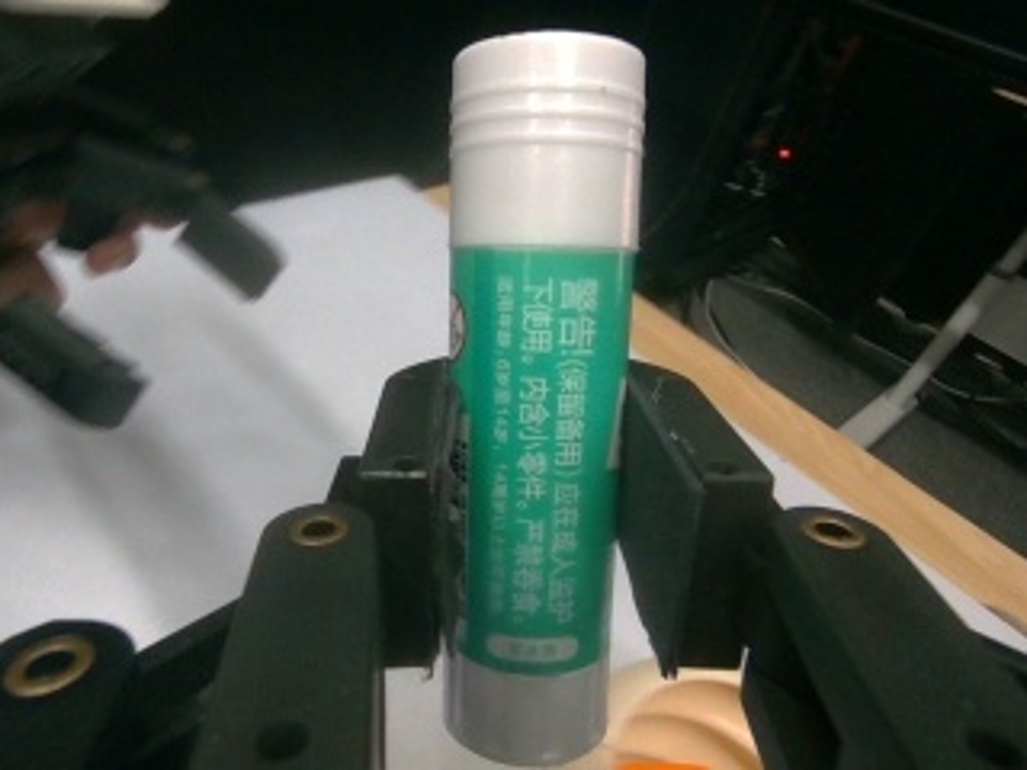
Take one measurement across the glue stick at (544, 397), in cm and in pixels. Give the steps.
True span ≈ 2.1 cm
Edges: (463, 395), (620, 400)
Span in pixels = √((620 − 463)² + (400 − 395)²) = 157 px
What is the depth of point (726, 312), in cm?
182.0
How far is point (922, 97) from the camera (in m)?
1.513
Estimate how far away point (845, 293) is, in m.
1.704
